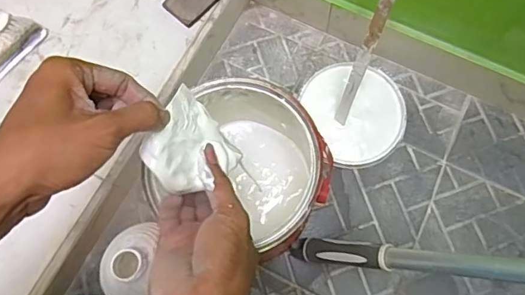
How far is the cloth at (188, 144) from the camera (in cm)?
37.8
